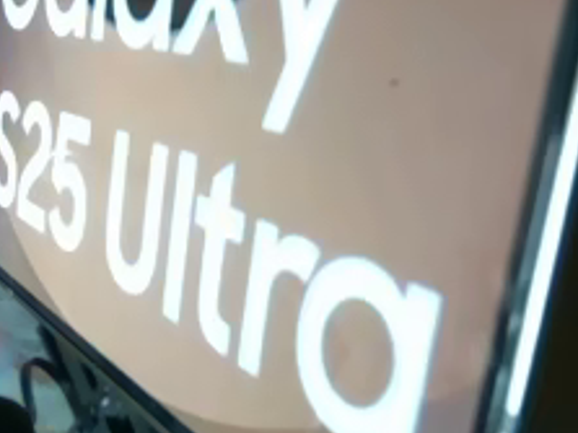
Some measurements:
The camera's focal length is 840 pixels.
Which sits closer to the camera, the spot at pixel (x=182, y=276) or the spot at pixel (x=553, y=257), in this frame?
the spot at pixel (x=553, y=257)
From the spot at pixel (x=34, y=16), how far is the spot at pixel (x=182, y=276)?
0.035 m
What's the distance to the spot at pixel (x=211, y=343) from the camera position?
0.055 m
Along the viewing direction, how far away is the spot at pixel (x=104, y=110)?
0.067 m
